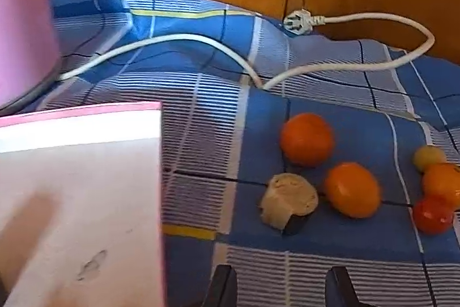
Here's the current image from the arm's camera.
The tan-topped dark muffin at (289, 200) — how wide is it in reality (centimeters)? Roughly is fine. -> Width-wise, the tan-topped dark muffin at (289, 200) comes in at 3 centimeters.
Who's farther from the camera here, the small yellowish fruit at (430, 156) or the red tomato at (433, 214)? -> Depth comparison of the small yellowish fruit at (430, 156) and the red tomato at (433, 214): the farther is the small yellowish fruit.
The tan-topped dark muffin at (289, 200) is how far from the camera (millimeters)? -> From where the picture was taken, the tan-topped dark muffin at (289, 200) is about 204 millimeters away.
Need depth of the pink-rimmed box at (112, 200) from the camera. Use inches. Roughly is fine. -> The camera sees the pink-rimmed box at (112, 200) at a depth of 8 inches.
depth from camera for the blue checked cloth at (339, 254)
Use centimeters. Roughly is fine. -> The z-distance from the camera to the blue checked cloth at (339, 254) is 21 centimeters.
